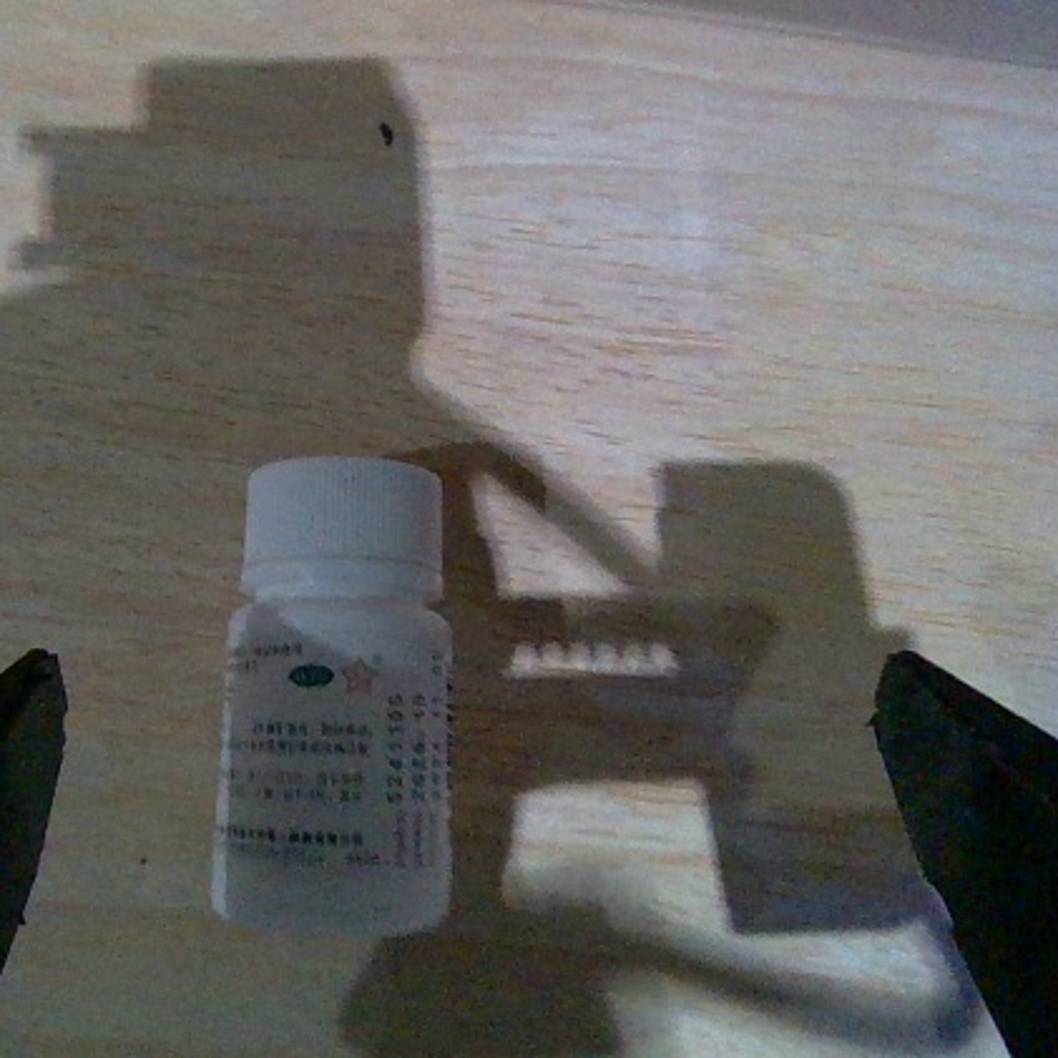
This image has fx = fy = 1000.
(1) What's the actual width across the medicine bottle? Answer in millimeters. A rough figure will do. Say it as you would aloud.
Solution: twenty-eight millimetres
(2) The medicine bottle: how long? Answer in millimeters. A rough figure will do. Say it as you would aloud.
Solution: fifty-five millimetres
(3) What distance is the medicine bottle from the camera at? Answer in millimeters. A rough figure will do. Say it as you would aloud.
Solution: one hundred sixteen millimetres
